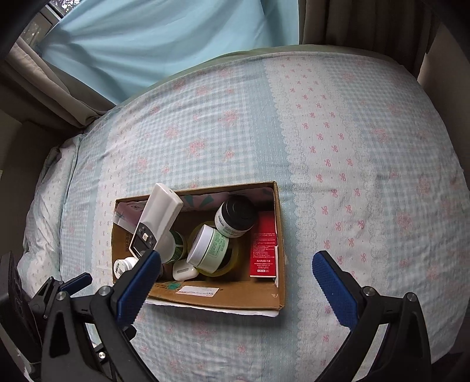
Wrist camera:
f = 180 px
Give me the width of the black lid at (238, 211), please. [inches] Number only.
2.0
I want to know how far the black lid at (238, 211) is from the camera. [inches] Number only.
10.0
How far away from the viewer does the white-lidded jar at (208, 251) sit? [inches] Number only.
9.6
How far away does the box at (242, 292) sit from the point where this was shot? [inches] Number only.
9.6
